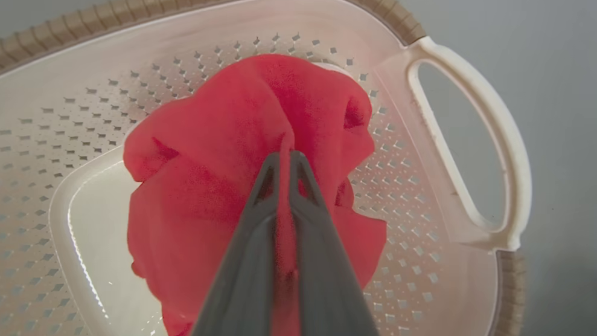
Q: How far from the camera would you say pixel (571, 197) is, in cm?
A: about 34.9cm
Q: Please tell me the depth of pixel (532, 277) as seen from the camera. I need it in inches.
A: about 13.5in
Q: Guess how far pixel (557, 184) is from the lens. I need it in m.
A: about 0.345m
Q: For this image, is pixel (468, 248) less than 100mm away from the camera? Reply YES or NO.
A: NO
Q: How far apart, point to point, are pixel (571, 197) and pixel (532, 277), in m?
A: about 0.105m
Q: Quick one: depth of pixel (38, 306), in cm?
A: about 20.0cm
